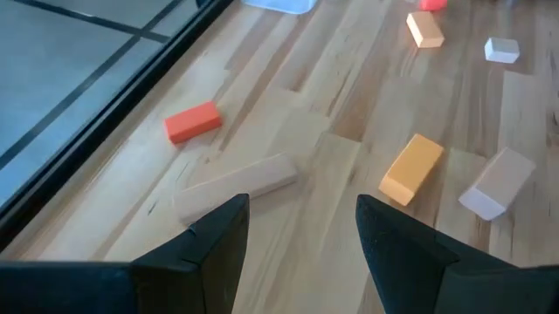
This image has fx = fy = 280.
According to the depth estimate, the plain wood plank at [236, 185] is 27.5 cm from the camera.
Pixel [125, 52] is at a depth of 180.9 cm.
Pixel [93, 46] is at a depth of 186.4 cm.
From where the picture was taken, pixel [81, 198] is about 29.2 cm away.
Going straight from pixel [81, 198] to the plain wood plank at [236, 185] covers 16.6 cm.
